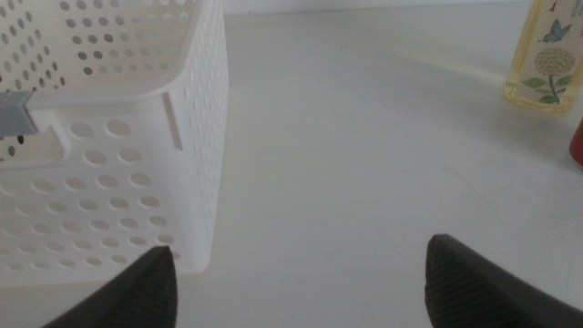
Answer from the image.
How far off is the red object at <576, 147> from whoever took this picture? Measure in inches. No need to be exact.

13 inches.

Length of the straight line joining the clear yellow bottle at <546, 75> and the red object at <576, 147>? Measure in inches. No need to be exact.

3 inches.

